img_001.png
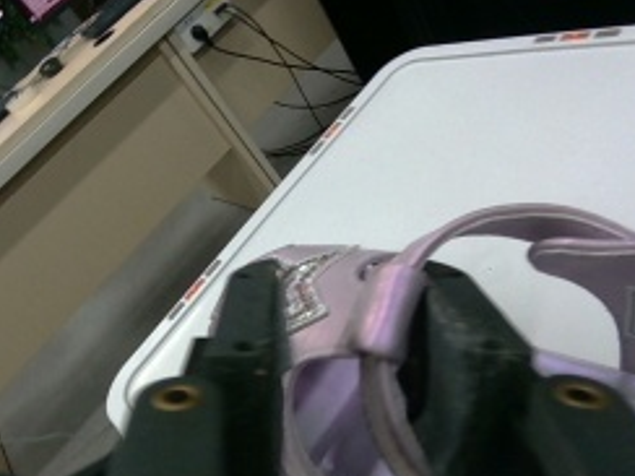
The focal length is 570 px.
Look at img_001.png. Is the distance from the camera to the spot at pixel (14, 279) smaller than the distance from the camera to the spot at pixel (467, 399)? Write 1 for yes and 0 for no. 0
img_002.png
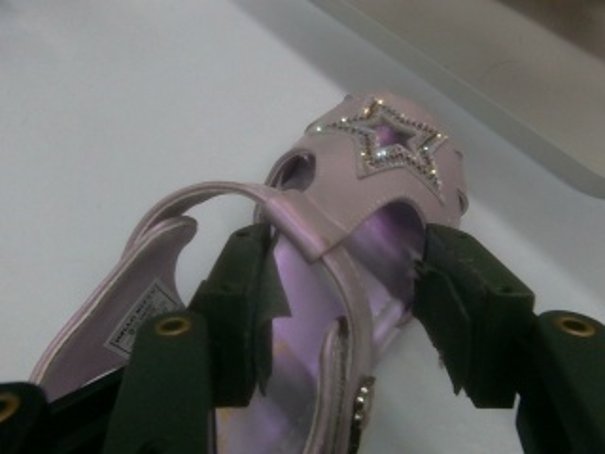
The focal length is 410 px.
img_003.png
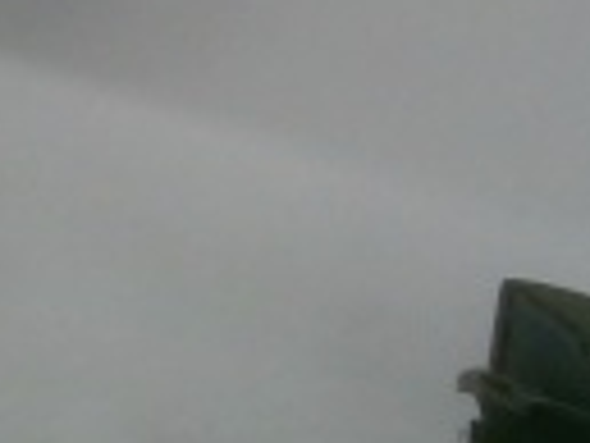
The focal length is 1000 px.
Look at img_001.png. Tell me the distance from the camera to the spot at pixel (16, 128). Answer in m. Approx. 1.28 m
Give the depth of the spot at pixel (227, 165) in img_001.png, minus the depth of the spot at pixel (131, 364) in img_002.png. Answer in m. 1.83 m
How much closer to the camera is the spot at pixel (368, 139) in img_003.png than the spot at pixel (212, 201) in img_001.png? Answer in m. 2.10 m
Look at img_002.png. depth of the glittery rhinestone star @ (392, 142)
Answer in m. Approx. 0.11 m
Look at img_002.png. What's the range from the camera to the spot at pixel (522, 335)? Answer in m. Approx. 0.07 m
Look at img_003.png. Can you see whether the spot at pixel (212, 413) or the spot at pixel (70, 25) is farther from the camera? The spot at pixel (70, 25)
